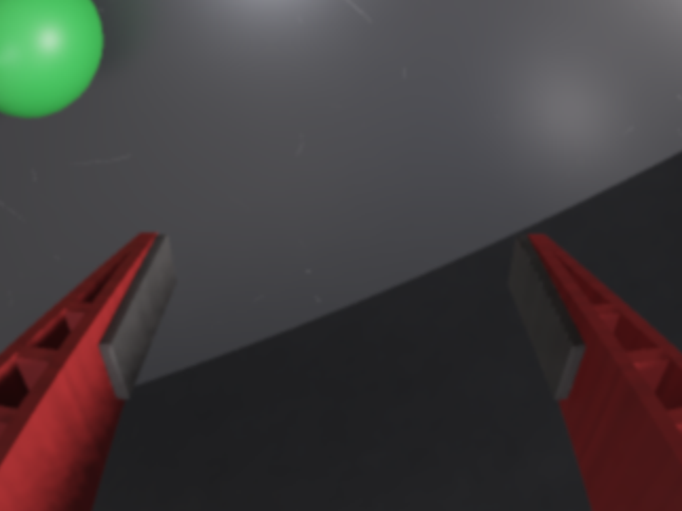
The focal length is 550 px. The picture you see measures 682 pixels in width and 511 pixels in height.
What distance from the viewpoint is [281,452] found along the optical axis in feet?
2.175

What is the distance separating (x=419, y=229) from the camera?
297 mm

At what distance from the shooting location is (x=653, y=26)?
0.753 feet

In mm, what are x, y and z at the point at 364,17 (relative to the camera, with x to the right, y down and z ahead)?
(10, -108, 232)

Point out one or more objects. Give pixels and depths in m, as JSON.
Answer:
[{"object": "ball", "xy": [30, 43], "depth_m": 0.177}]

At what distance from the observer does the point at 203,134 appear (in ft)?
0.867

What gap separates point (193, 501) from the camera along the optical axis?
66.1 cm

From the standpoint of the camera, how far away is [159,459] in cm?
75.8

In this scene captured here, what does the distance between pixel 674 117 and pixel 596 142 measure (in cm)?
5.2

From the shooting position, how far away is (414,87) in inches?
9.89

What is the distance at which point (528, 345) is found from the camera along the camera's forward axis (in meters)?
0.601

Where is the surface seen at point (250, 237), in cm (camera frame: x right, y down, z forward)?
(-5.0, -1.0, 29.9)
